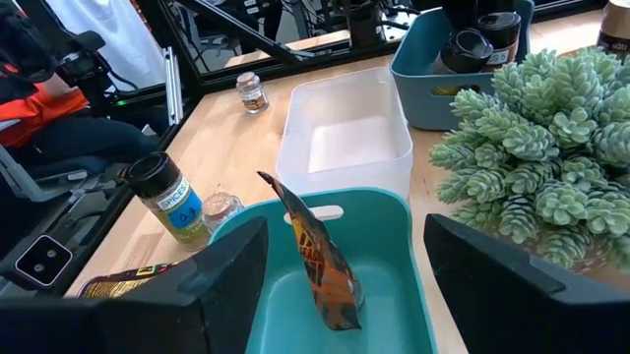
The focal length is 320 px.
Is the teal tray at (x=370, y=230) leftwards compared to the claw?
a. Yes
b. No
b

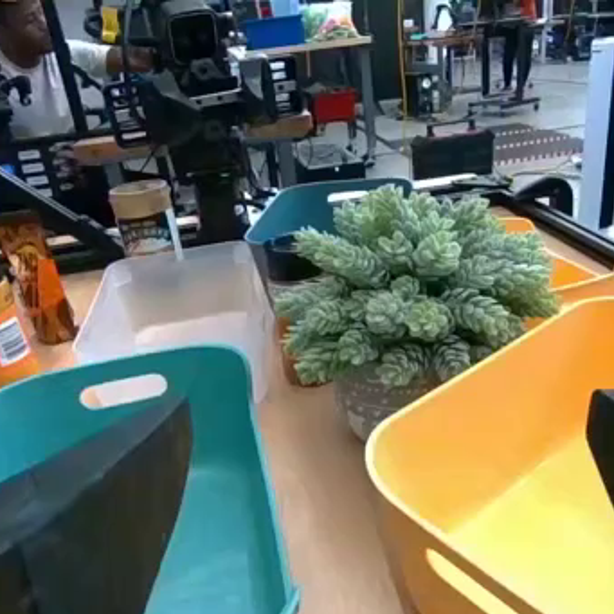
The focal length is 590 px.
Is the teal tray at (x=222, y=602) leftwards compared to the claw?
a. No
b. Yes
b

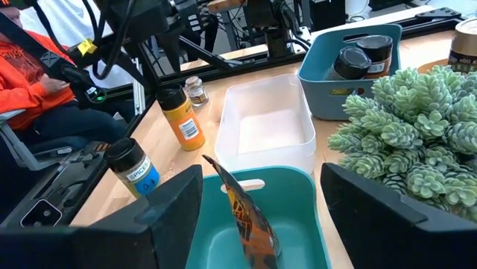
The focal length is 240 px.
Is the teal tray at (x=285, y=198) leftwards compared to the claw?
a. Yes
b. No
b

